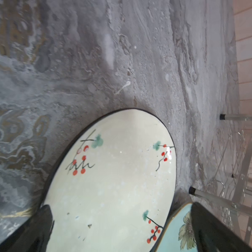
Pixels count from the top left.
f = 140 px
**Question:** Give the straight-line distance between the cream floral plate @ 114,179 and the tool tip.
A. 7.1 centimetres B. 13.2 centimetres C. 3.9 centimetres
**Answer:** A. 7.1 centimetres

